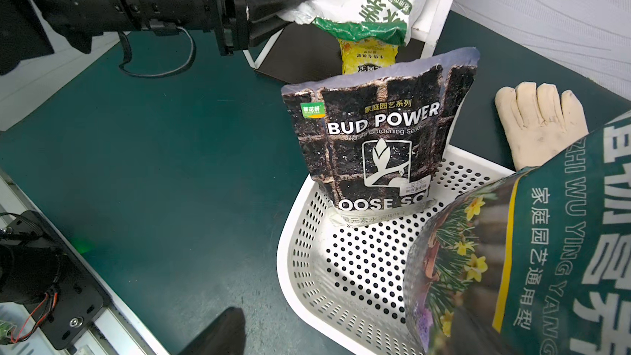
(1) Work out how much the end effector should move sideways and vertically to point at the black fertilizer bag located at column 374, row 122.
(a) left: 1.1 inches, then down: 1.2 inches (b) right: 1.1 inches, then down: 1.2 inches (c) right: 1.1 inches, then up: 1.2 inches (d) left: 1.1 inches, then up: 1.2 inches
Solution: (c)
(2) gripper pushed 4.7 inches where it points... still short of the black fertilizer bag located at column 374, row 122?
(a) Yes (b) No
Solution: (a)
